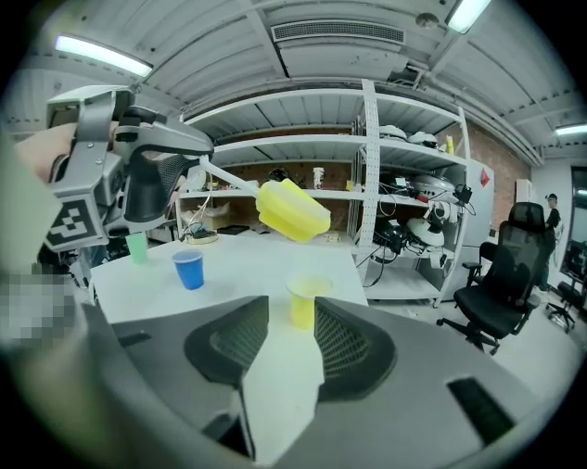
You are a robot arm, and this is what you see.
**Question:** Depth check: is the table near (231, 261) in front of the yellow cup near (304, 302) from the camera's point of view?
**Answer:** No.

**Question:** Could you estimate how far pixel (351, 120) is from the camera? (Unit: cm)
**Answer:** 120.9 cm.

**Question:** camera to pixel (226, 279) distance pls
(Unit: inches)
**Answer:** 13.1 in.

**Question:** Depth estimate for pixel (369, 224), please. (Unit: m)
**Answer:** 0.998 m.

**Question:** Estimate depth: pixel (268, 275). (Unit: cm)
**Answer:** 36.8 cm.

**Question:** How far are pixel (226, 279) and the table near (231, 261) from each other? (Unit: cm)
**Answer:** 10.9 cm.

